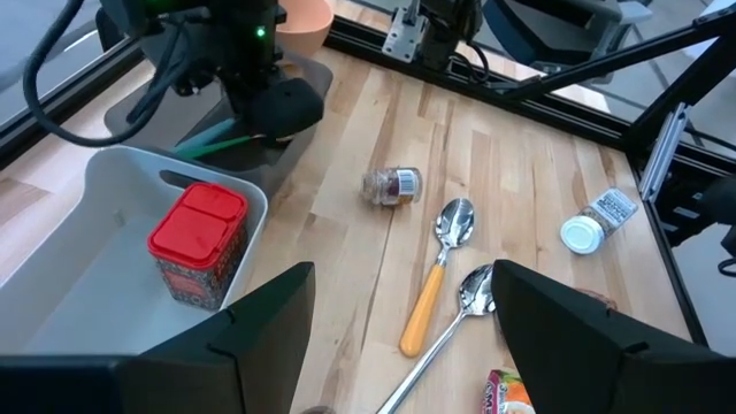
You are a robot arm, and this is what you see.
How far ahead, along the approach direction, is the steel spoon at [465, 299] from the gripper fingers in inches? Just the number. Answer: 8.5
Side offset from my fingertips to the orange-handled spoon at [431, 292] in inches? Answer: right: 1.9
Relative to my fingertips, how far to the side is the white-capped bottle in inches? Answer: right: 9.9
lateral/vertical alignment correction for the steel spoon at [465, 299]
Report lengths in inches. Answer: right: 3.2 / down: 5.9
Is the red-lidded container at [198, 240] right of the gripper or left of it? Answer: left
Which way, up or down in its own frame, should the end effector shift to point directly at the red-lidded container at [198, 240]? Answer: down
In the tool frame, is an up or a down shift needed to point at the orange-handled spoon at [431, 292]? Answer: down
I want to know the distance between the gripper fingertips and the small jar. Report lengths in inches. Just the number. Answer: 11.6
